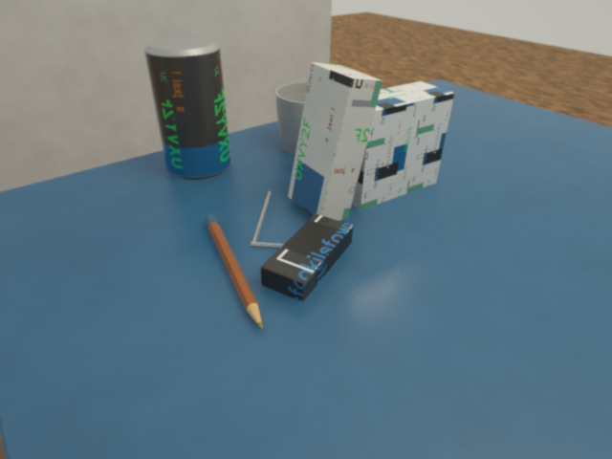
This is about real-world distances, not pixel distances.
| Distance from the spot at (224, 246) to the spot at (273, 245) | 1.5 inches |
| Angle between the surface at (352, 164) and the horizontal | 90° |
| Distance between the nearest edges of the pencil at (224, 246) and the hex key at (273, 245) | 0.6 inches |
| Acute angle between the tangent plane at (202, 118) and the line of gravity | 0° |
